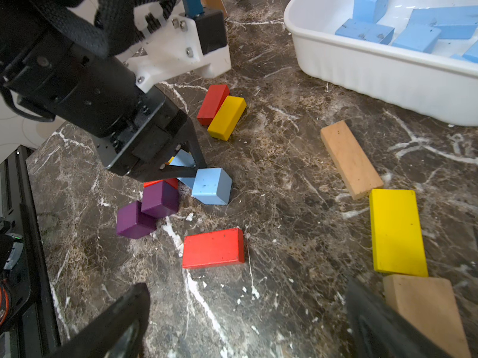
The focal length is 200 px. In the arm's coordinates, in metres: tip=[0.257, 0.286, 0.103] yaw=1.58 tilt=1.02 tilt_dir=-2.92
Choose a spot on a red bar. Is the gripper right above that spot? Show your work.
Red bar: at (211, 249)
Spot straight below the gripper: (283, 296)
Error right in the image ≈ -0.064 m
Error up in the image ≈ 0.037 m
Image right, in the arm's axes = (cos(yaw), sin(yaw)) = (cos(1.58), sin(1.58)) = (-0.009, 1.000)
Image up, in the arm's axes = (-sin(yaw), cos(yaw)) = (-1.000, -0.009)
Move = error right × image right + error up × image up = -0.064 × (-0.009, 1.000) + 0.037 × (-1.000, -0.009) = (-0.036, -0.064) m
Target = tip + move = (0.257, 0.286) + (-0.036, -0.064) = (0.221, 0.222) m
Distance to move = √((-0.036)² + (-0.064)²) = 0.073 m
Lined up (within 0.02 m)? 0.073 ≥ 0.02, so no
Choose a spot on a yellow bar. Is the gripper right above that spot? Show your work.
Yellow bar: at (227, 117)
Spot straight below the gripper: (283, 296)
Error right in the image ≈ -0.054 m
Error up in the image ≈ 0.194 m
Image right, in the arm's axes = (cos(yaw), sin(yaw)) = (cos(1.58), sin(1.58)) = (-0.009, 1.000)
Image up, in the arm's axes = (-sin(yaw), cos(yaw)) = (-1.000, -0.009)
Move = error right × image right + error up × image up = -0.054 × (-0.009, 1.000) + 0.194 × (-1.000, -0.009) = (-0.194, -0.056) m
Target = tip + move = (0.257, 0.286) + (-0.194, -0.056) = (0.063, 0.230) m
Distance to move = √((-0.194)² + (-0.056)²) = 0.202 m
Lined up (within 0.02 m)? 0.202 ≥ 0.02, so no
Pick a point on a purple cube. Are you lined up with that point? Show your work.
Purple cube: at (135, 224)
Spot straight below the gripper: (283, 296)
Error right in the image ≈ -0.151 m
Error up in the image ≈ 0.063 m
Image right, in the arm's axes = (cos(yaw), sin(yaw)) = (cos(1.58), sin(1.58)) = (-0.009, 1.000)
Image up, in the arm's axes = (-sin(yaw), cos(yaw)) = (-1.000, -0.009)
Move = error right × image right + error up × image up = -0.151 × (-0.009, 1.000) + 0.063 × (-1.000, -0.009) = (-0.062, -0.152) m
Target = tip + move = (0.257, 0.286) + (-0.062, -0.152) = (0.195, 0.134) m
Distance to move = √((-0.062)² + (-0.152)²) = 0.164 m
Lined up (within 0.02 m)? 0.164 ≥ 0.02, so no
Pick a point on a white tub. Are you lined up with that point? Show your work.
White tub: at (466, 93)
Spot straight below the gripper: (283, 296)
Error right in the image ≈ 0.156 m
Error up in the image ≈ 0.123 m
Image right, in the arm's axes = (cos(yaw), sin(yaw)) = (cos(1.58), sin(1.58)) = (-0.009, 1.000)
Image up, in the arm's axes = (-sin(yaw), cos(yaw)) = (-1.000, -0.009)
Move = error right × image right + error up × image up = 0.156 × (-0.009, 1.000) + 0.123 × (-1.000, -0.009) = (-0.124, 0.155) m
Target = tip + move = (0.257, 0.286) + (-0.124, 0.155) = (0.133, 0.441) m
Distance to move = √((-0.124)² + 0.155²) = 0.198 m
Lined up (within 0.02 m)? 0.198 ≥ 0.02, so no
